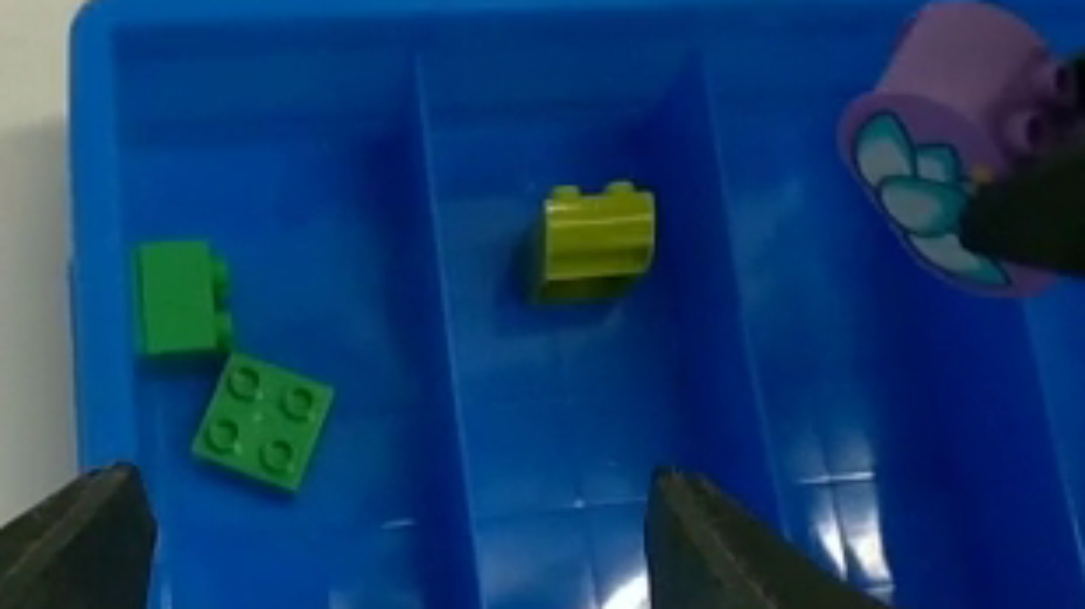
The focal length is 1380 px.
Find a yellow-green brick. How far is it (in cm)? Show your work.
Pixel: (596, 236)
Opposite edges: (537, 243), (656, 243)
Apparent span = 656 - 537 = 119 px
Actual span ~ 3.5 cm
Depth = focal length * actual span / apparent span = 1380 * 3.5 / 119 = 40.6 cm
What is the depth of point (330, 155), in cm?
42.7
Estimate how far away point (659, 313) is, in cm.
43.0
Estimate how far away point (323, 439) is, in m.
0.40
